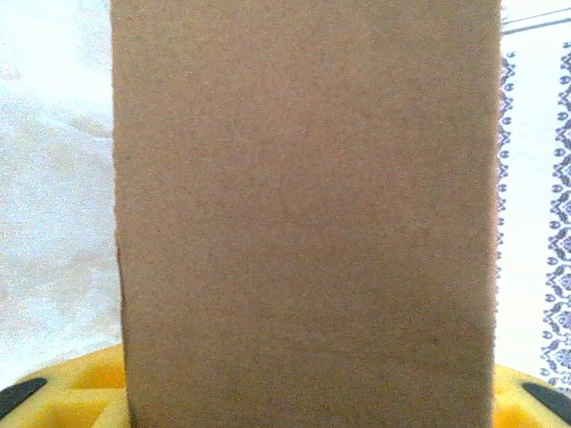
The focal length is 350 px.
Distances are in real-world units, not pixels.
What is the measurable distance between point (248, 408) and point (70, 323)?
11.3 cm

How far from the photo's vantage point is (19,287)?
12.1 centimetres

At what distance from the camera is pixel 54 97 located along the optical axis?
0.126 metres

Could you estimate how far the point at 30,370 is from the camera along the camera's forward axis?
0.411 ft

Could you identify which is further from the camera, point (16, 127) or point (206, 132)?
point (16, 127)

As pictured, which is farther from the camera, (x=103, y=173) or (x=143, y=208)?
(x=103, y=173)

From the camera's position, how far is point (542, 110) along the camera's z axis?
0.584 meters

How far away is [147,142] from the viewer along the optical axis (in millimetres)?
51

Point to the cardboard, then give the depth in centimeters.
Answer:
(303,204), 4.9 centimeters

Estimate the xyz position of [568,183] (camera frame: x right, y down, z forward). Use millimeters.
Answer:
(464, -54, 557)

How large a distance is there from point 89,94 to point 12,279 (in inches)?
2.90

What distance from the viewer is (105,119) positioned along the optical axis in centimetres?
14.2

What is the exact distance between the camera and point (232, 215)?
0.167 ft

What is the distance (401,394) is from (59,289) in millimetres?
130

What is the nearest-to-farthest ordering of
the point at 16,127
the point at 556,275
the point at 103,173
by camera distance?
the point at 16,127
the point at 103,173
the point at 556,275

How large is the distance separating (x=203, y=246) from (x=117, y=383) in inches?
1.66

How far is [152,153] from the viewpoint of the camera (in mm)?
51

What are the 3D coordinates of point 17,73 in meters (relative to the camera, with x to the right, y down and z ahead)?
(-0.088, -0.048, 0.117)
